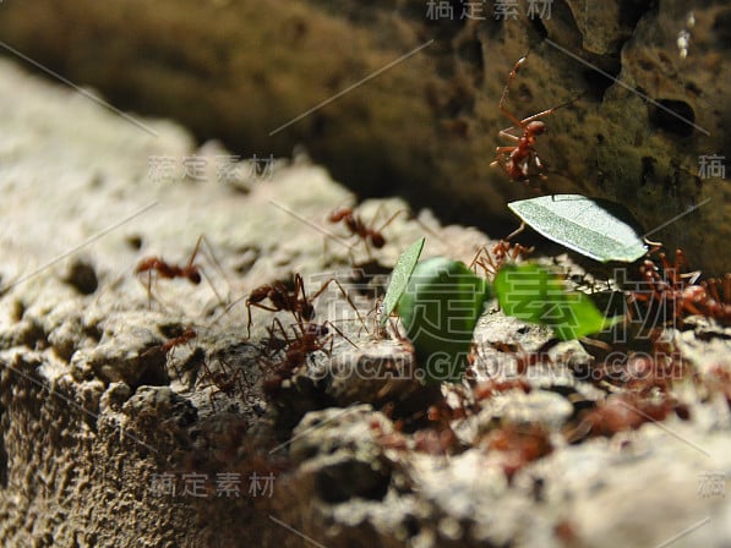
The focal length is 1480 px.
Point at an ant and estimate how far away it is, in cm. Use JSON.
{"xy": [525, 141], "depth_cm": 16.9}
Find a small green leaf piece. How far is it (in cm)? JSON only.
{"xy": [583, 225], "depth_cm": 15.9}
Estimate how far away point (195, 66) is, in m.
0.22
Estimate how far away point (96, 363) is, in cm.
16.7
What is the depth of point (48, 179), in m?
0.20
